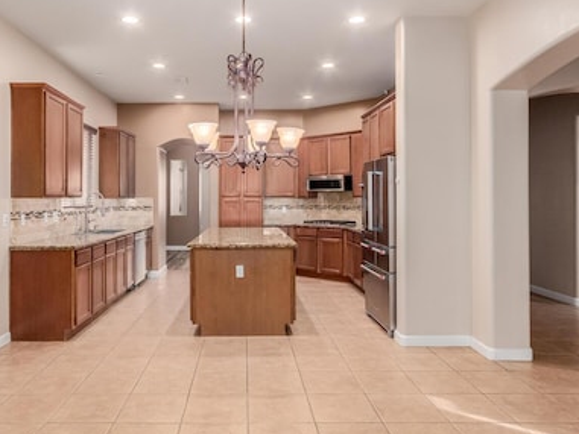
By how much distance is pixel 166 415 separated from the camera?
115 inches

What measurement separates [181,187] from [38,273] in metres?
7.74

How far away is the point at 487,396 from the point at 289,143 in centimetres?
239

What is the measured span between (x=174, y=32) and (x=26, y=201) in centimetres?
228

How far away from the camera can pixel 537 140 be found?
21.9 feet

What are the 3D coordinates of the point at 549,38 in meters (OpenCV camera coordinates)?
(1.70, -1.19, 3.25)

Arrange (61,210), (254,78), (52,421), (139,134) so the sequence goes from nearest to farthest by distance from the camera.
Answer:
(52,421) → (254,78) → (61,210) → (139,134)

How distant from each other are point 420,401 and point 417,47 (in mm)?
2973

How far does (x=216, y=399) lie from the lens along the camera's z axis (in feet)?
10.4

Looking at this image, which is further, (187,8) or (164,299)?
(164,299)

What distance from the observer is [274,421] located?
114 inches

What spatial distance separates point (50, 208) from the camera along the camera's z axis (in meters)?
5.17

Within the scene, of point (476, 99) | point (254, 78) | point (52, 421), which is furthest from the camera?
point (476, 99)

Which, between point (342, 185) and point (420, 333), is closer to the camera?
point (420, 333)

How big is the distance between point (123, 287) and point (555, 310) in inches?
211

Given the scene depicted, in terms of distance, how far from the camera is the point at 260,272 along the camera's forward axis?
15.3 ft

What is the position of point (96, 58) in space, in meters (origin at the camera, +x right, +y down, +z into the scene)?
(-2.26, -1.86, 5.20)

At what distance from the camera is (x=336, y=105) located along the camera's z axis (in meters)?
8.29

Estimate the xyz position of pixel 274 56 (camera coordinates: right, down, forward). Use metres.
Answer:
(-0.19, -1.86, 5.36)

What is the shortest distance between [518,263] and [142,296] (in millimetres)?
4540

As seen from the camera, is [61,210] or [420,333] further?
[61,210]

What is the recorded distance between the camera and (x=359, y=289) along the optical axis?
712cm

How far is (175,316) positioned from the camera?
17.5ft
